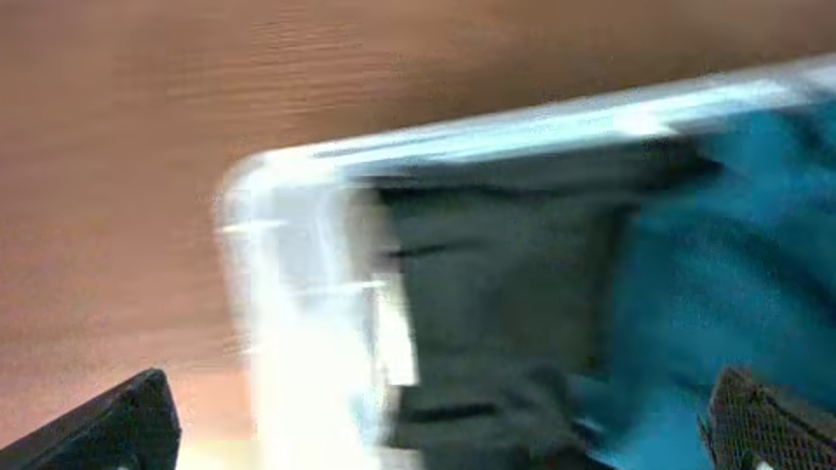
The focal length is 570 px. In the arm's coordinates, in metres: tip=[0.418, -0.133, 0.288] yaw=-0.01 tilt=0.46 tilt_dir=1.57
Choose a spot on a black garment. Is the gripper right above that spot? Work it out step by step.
Black garment: at (505, 225)
Where the gripper would land: (446, 253)
Offset right in the image: about 0.036 m
Offset up in the image: about 0.018 m
Image right, in the arm's axes = (cos(yaw), sin(yaw)) = (cos(-0.01), sin(-0.01)) = (1.000, -0.010)
Image up, in the arm's axes = (-sin(yaw), cos(yaw)) = (0.010, 1.000)
Move = offset right * image right + offset up * image up = 0.036 * (1.000, -0.010) + 0.018 * (0.010, 1.000) = (0.036, 0.018) m
New position = tip + move = (0.418, -0.133) + (0.036, 0.018) = (0.454, -0.115) m
Distance to move = sqrt(0.036^2 + 0.018^2) = 0.040 m
Lined up (within 0.02 m)? 0.040 >= 0.02, so no
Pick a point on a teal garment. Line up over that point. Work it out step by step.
Teal garment: at (812, 272)
Where the gripper would land: (446, 253)
Offset right in the image: about 0.183 m
Offset up in the image: about -0.001 m
Image right, in the arm's axes = (cos(yaw), sin(yaw)) = (cos(-0.01), sin(-0.01)) = (1.000, -0.010)
Image up, in the arm's axes = (-sin(yaw), cos(yaw)) = (0.010, 1.000)
Move = offset right * image right + offset up * image up = 0.183 * (1.000, -0.010) + (-0.001) * (0.010, 1.000) = (0.183, -0.003) m
New position = tip + move = (0.418, -0.133) + (0.183, -0.003) = (0.601, -0.136) m
Distance to move = sqrt(0.183^2 + (-0.003)^2) = 0.183 m
Already lined up (within 0.02 m)? 0.183 >= 0.02, so no
